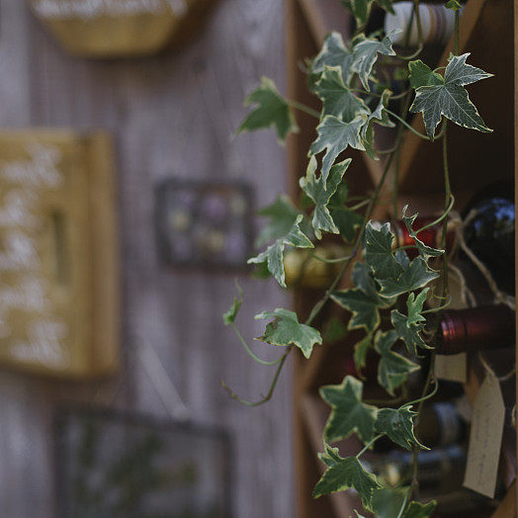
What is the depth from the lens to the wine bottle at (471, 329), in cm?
123.8
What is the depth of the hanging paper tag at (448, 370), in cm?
129.6
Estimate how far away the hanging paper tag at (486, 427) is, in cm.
125.9
